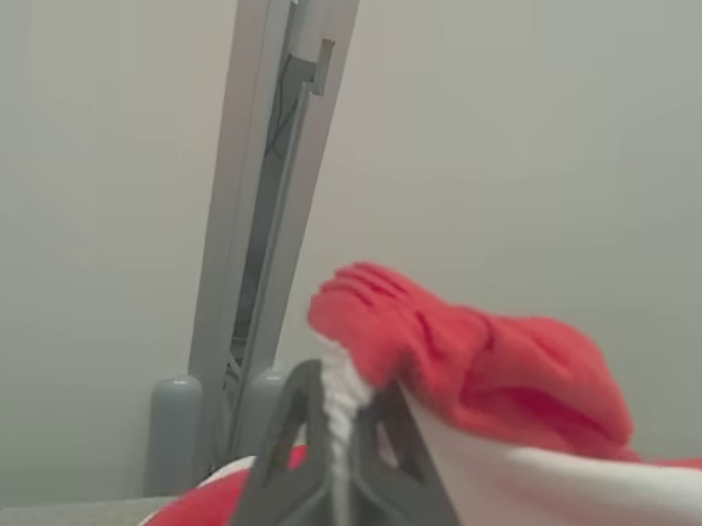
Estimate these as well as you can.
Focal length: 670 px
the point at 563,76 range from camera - 50.4 cm
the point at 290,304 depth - 53.1 cm
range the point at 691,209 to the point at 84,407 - 54.0 cm
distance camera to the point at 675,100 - 54.1 cm
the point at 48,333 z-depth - 47.6 cm
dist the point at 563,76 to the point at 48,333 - 41.4 cm
